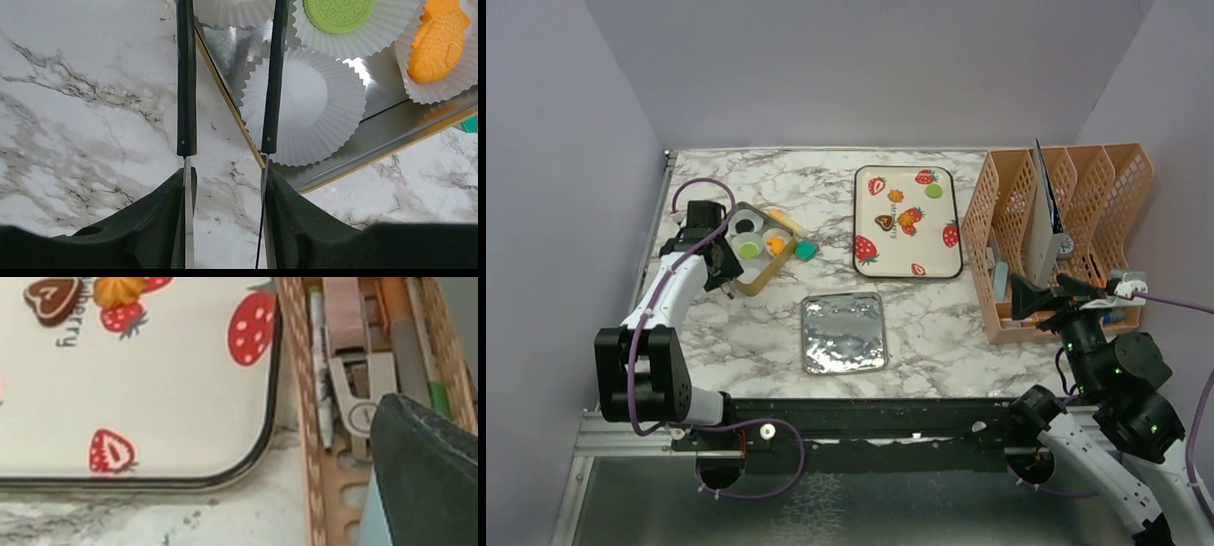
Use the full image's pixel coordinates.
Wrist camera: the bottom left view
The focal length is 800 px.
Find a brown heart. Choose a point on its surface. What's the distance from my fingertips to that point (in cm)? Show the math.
Where the fingertips would meet: at (138, 416), depth ~ 14.9 cm
Brown heart: at (52, 296), depth ~ 62.8 cm
Forward = object depth - fingertip depth = 62.8 - 14.9 = 47.9 cm
Right of the fingertips ~ -8.6 cm
Down from the fingertips ~ -3.1 cm
Distance = sqrt(forward**2 + right**2 + down**2) = sqrt(47.9**2 + (-8.6)**2 + (-3.1)**2) = 48.8 cm
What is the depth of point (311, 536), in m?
0.378
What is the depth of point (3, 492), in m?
0.526
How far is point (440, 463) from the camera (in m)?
0.111
